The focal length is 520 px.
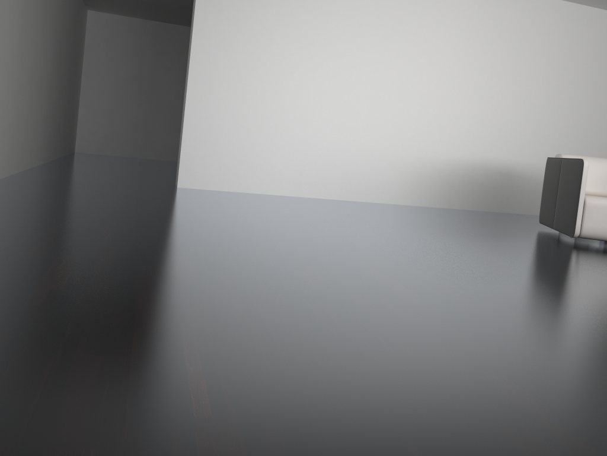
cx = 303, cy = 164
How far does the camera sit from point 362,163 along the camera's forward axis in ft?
17.9

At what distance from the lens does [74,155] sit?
304 inches

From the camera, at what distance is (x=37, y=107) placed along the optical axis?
5.30 metres

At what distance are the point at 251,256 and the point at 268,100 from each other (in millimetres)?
2899

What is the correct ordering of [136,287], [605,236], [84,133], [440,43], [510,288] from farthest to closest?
1. [84,133]
2. [440,43]
3. [605,236]
4. [510,288]
5. [136,287]

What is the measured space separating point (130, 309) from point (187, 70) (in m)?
3.79

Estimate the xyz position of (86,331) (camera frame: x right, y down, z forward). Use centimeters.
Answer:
(-57, 43, 137)

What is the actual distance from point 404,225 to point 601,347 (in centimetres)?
237

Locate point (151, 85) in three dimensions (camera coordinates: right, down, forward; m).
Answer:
(-2.51, -1.32, 8.62)

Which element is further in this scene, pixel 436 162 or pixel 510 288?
pixel 436 162

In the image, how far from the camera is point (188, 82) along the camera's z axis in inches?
193

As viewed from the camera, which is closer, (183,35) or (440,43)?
(440,43)

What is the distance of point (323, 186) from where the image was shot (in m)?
5.35

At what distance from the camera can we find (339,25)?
208 inches

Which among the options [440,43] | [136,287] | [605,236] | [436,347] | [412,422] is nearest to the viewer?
[412,422]

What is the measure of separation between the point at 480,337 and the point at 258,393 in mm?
839

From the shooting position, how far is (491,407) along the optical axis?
119cm

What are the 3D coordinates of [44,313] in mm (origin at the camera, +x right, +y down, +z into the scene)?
(-726, 413, 1460)

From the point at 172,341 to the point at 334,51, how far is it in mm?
4287

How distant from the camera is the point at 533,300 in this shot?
2190 millimetres

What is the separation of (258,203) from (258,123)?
104 centimetres

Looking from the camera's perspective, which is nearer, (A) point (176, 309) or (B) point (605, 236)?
(A) point (176, 309)

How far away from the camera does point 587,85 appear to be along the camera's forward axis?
244 inches
